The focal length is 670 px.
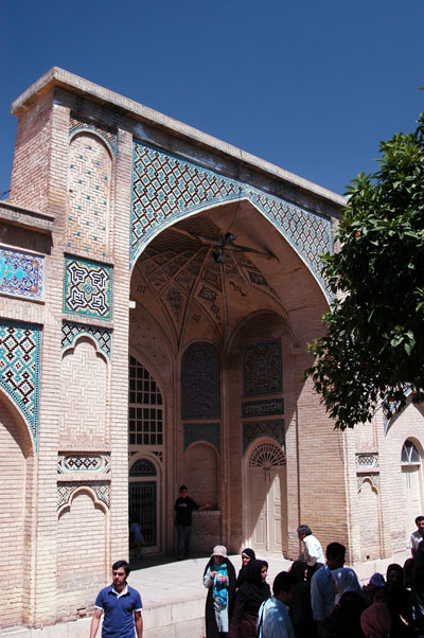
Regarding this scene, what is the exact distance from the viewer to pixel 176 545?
1169 centimetres

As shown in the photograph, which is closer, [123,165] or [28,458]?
[28,458]

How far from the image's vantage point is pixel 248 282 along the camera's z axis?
11945mm

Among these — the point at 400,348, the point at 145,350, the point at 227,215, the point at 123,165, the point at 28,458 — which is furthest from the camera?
the point at 145,350

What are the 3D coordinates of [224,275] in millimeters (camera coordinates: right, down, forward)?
(223, -803, 12203)

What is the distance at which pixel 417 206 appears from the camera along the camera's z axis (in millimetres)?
5660

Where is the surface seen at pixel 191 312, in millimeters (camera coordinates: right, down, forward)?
(-390, -130, 12609)

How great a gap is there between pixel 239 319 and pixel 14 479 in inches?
273

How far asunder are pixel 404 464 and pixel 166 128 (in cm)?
743

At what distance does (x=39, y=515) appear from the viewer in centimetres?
651

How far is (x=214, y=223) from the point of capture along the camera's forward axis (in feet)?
33.1

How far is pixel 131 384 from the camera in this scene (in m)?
11.8

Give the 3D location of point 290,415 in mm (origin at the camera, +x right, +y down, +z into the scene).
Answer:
(1370, 1683, 11594)

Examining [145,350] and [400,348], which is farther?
[145,350]

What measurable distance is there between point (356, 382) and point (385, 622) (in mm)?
3639

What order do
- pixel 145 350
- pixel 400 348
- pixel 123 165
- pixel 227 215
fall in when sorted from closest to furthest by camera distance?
1. pixel 400 348
2. pixel 123 165
3. pixel 227 215
4. pixel 145 350

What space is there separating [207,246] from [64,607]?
6689 mm

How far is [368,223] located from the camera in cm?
573

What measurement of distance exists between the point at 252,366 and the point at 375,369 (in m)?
6.18

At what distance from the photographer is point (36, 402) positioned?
265 inches

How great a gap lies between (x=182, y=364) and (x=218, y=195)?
4.03m

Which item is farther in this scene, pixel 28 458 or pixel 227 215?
pixel 227 215

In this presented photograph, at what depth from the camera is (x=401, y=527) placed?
1170 cm
